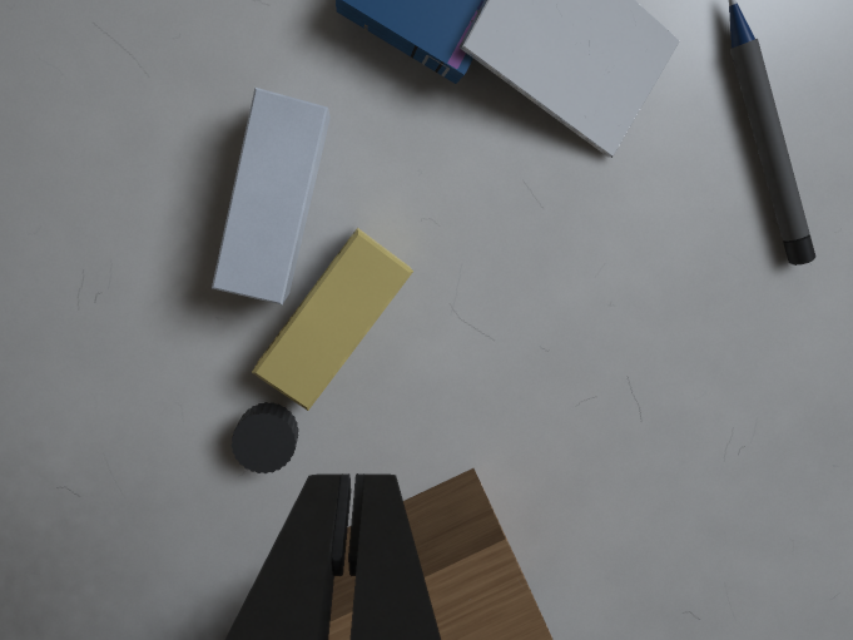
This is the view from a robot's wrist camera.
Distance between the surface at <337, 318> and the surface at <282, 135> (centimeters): 7
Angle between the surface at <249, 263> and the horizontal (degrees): 0
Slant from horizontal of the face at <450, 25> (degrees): 0
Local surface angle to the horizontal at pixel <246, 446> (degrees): 0
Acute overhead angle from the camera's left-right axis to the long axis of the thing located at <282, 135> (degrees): 75
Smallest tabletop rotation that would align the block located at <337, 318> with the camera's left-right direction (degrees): 53
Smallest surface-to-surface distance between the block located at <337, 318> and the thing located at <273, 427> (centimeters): 1
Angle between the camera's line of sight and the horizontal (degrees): 77
